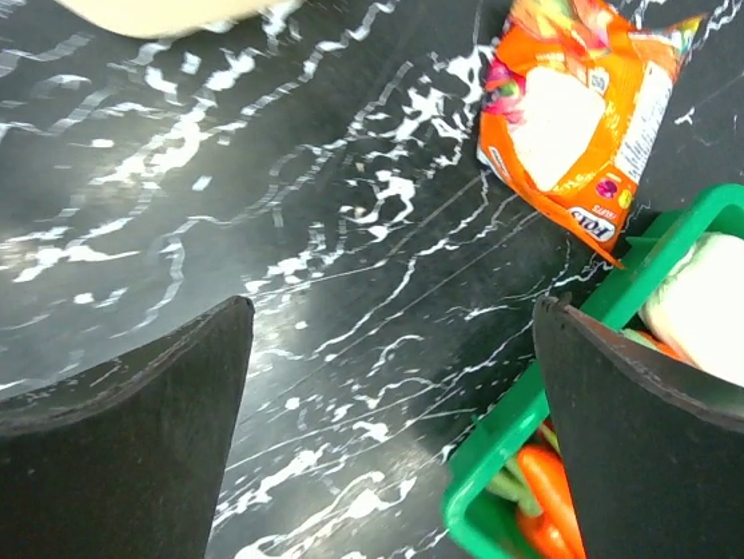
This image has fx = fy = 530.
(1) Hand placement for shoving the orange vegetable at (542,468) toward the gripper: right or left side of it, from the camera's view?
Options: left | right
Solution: right
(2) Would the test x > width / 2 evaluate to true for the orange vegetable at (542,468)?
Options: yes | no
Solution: yes
